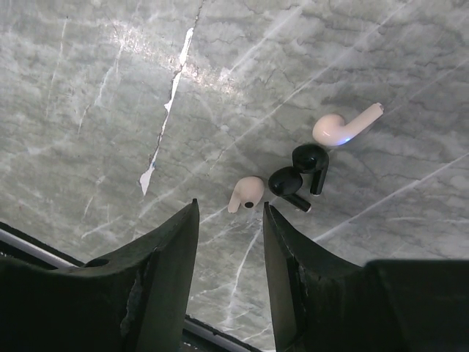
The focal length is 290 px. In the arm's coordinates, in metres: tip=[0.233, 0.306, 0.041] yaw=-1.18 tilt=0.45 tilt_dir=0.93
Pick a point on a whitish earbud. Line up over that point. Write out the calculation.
Whitish earbud: at (248, 192)
Spot straight below the gripper: (239, 190)
Gap right in the picture ≈ 0.006 m
Gap up in the picture ≈ 0.001 m
Picture right, in the arm's axes = (cos(yaw), sin(yaw)) = (cos(-1.18), sin(-1.18)) = (0.381, -0.925)
Picture up, in the arm's axes = (-sin(yaw), cos(yaw)) = (0.925, 0.381)
Move = gap right * picture right + gap up * picture up = 0.006 * (0.381, -0.925) + 0.001 * (0.925, 0.381) = (0.003, -0.005) m
Goal = tip + move = (0.233, 0.306) + (0.003, -0.005) = (0.236, 0.301) m
Distance to move = sqrt(0.003^2 + (-0.005)^2) = 0.006 m
Lined up before moving (within 0.02 m)? 0.006 < 0.02, so yes
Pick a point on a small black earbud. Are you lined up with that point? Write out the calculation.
Small black earbud: at (310, 158)
Spot straight below the gripper: (239, 190)
Gap right in the picture ≈ 0.037 m
Gap up in the picture ≈ 0.025 m
Picture right, in the arm's axes = (cos(yaw), sin(yaw)) = (cos(-1.18), sin(-1.18)) = (0.381, -0.925)
Picture up, in the arm's axes = (-sin(yaw), cos(yaw)) = (0.925, 0.381)
Move = gap right * picture right + gap up * picture up = 0.037 * (0.381, -0.925) + 0.025 * (0.925, 0.381) = (0.037, -0.025) m
Goal = tip + move = (0.233, 0.306) + (0.037, -0.025) = (0.270, 0.281) m
Distance to move = sqrt(0.037^2 + (-0.025)^2) = 0.045 m
Lined up (within 0.02 m)? 0.045 >= 0.02, so no
